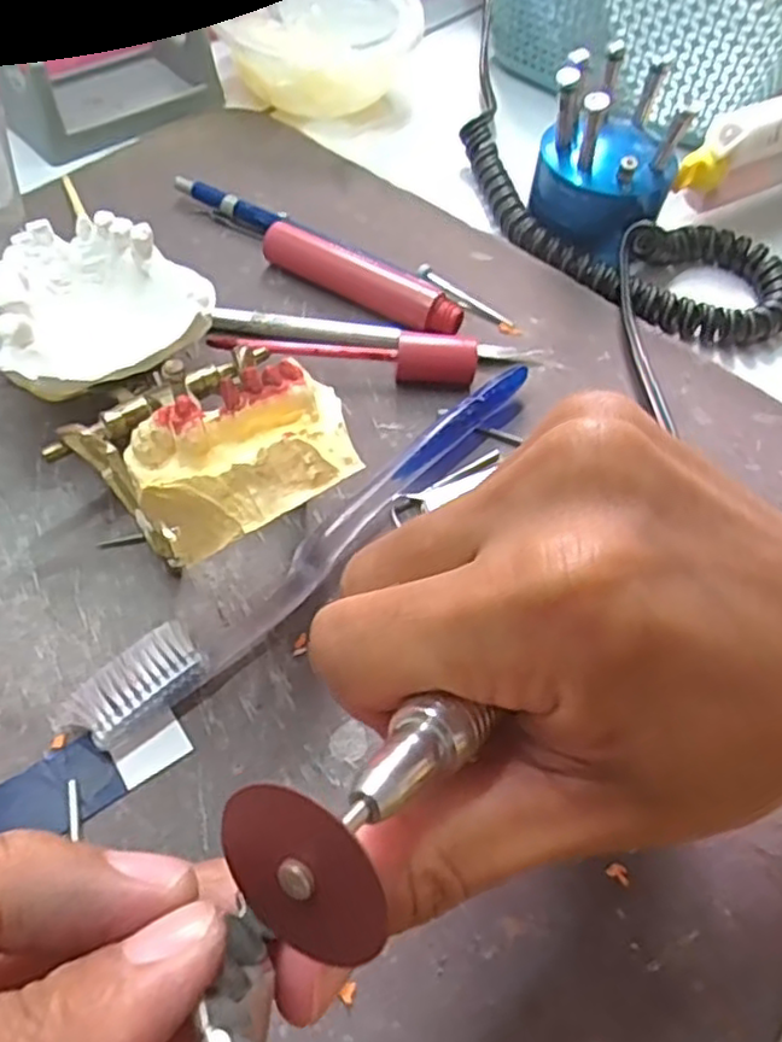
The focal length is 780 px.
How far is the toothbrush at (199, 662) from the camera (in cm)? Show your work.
Edges: (58, 730), (526, 381)
Physical size parallel to the image plane ≈ 18.5 cm
Size in the image = √((526 - 58)² + (730 - 381)²) = 584 px
Depth = focal length × physical size / size in the image = 780 × 18.5 / 584 = 24.7 cm
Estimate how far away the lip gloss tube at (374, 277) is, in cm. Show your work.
Edges: (262, 237), (461, 325)
Physical size parallel to the image plane ≈ 8.8 cm
Size in the image = √((461 - 262)² + (325 - 237)²) = 218 px
Depth = focal length × physical size / size in the image = 780 × 8.8 / 218 = 31.5 cm
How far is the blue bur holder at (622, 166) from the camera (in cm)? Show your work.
Edges: (663, 58), (594, 257)
Physical size parallel to the image plane ≈ 8.9 cm
Size in the image = √((663 - 594)² + (257 - 58)²) = 211 px
Depth = focal length × physical size / size in the image = 780 × 8.9 / 211 = 32.9 cm
